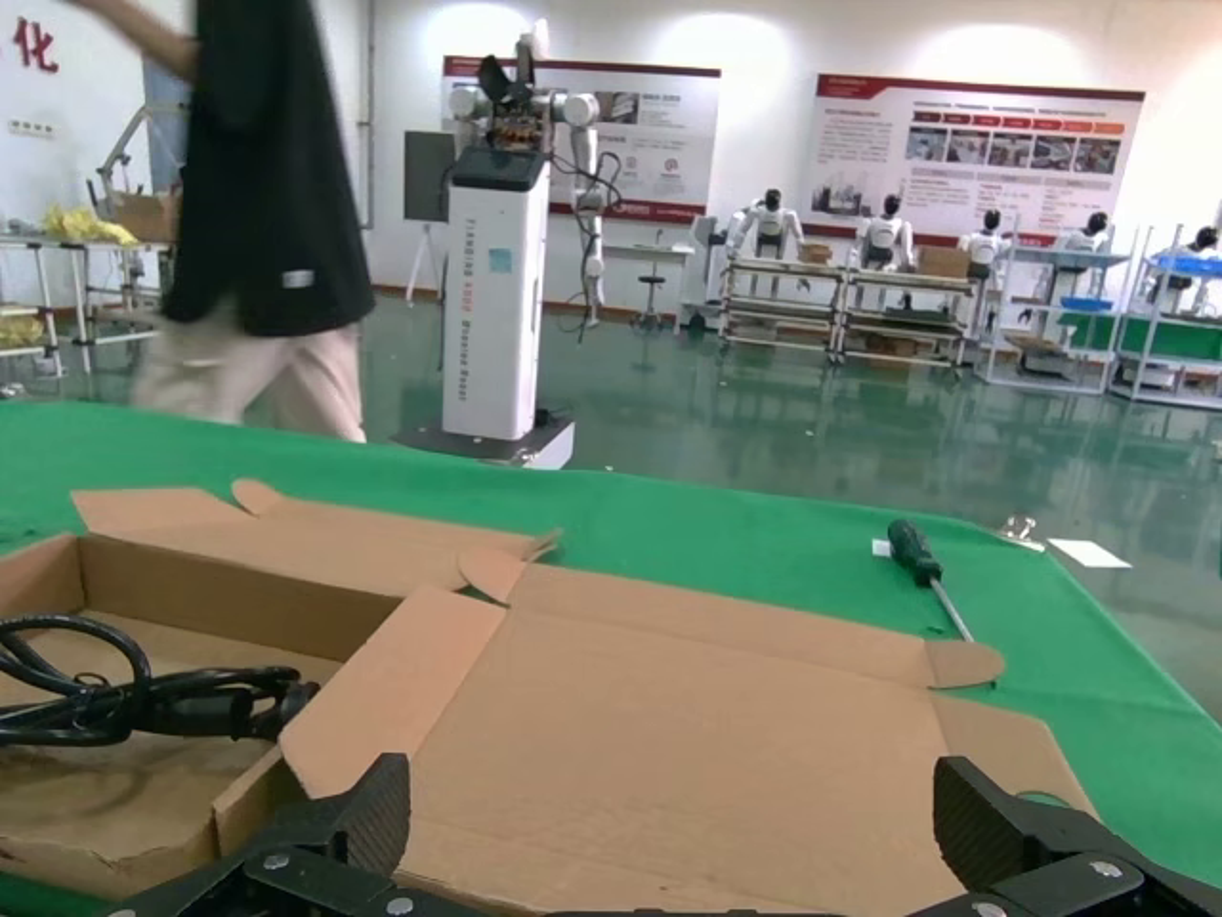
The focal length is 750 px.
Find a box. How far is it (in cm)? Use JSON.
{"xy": [940, 262], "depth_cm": 585.3}
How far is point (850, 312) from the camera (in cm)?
595.7
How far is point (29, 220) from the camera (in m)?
4.597
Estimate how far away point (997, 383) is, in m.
5.645
